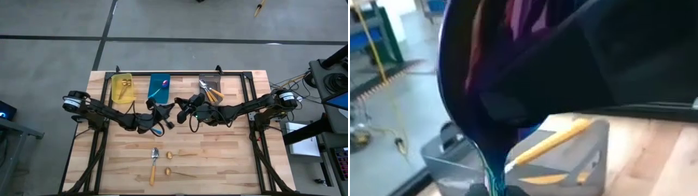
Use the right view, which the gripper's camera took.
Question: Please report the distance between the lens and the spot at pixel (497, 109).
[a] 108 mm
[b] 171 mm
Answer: [a] 108 mm

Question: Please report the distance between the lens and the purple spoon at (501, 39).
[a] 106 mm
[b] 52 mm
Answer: [a] 106 mm

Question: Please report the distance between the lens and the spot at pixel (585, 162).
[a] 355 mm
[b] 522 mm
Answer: [a] 355 mm

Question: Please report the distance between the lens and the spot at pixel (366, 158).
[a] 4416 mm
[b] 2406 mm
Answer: [b] 2406 mm

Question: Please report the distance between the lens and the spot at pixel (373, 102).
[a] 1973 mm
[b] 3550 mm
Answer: [b] 3550 mm

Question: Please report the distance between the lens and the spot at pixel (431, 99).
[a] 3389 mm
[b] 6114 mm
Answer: [a] 3389 mm

